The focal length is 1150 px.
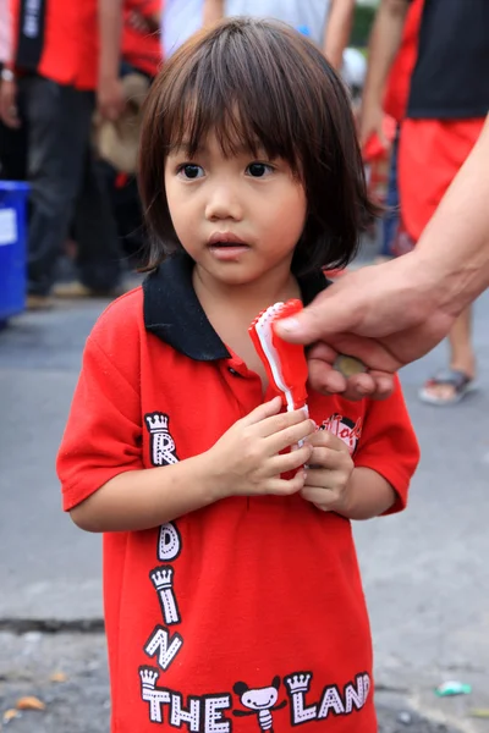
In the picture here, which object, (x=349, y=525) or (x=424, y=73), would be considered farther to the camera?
(x=424, y=73)

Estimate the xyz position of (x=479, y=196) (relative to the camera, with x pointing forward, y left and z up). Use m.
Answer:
(1.81, -0.37, 0.27)

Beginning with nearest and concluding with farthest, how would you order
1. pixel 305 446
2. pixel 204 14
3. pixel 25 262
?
pixel 305 446 → pixel 204 14 → pixel 25 262

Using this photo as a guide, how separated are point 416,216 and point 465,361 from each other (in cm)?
62

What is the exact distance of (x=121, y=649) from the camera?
174 cm

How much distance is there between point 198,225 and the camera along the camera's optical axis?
5.29 feet

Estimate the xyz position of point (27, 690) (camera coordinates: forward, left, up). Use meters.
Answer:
(2.58, 0.49, -0.73)

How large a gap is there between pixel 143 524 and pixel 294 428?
269 millimetres

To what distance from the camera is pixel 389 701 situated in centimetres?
254

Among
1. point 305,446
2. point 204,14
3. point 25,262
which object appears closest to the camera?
point 305,446

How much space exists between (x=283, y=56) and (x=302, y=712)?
958 millimetres

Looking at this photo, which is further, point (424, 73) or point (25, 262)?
point (25, 262)

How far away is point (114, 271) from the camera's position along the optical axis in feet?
21.8

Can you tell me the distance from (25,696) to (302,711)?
1.05 meters

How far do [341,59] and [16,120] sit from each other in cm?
250

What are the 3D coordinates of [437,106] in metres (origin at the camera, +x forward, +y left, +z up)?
(4.18, -0.70, 0.95)

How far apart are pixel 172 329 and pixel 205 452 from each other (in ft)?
0.61

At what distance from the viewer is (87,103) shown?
611 cm

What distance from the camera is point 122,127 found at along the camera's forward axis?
649 centimetres

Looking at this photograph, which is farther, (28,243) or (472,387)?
(28,243)

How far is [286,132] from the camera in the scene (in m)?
1.62

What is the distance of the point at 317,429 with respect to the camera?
1709mm

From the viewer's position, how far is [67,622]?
9.25 ft
